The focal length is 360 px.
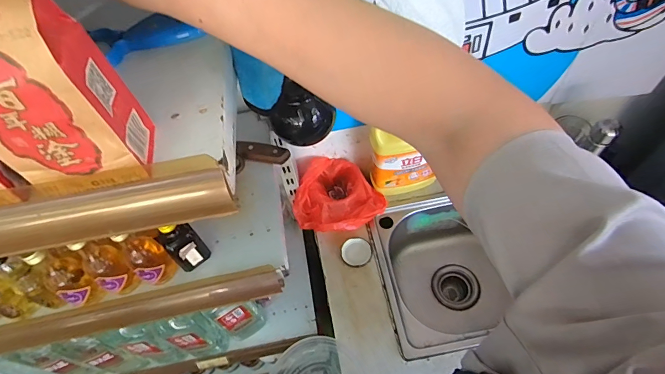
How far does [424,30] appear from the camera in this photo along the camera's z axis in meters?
0.249

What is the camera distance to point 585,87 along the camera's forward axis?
0.880m

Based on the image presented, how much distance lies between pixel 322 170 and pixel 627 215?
63.4cm

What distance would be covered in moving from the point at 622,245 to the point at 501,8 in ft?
1.692

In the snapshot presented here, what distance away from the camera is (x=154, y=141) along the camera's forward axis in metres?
0.260

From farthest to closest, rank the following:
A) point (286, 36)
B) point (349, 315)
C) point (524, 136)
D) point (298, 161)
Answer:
point (298, 161) → point (349, 315) → point (286, 36) → point (524, 136)

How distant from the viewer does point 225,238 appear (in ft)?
1.536

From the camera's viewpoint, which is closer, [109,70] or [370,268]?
[109,70]

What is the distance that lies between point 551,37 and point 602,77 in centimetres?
32.8

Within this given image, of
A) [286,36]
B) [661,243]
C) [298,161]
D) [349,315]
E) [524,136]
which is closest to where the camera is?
[661,243]

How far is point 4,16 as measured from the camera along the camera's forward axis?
0.525ft

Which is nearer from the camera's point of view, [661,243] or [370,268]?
[661,243]

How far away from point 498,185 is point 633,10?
1.934 feet

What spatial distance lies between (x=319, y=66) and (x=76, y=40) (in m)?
0.135

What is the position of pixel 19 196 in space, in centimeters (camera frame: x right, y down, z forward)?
(-19.9, 0.7, 23.5)

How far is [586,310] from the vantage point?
17.9 centimetres

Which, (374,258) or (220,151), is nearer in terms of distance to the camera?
(220,151)

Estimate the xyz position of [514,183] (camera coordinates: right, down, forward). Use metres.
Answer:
(0.105, -0.002, 0.209)

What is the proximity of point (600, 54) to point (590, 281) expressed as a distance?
2.685 feet

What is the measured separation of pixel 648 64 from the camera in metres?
0.732

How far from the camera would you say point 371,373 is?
0.626 meters

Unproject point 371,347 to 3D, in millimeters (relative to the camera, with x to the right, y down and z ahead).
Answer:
(72, 293, 653)

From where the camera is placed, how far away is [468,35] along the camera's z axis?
60.8 cm
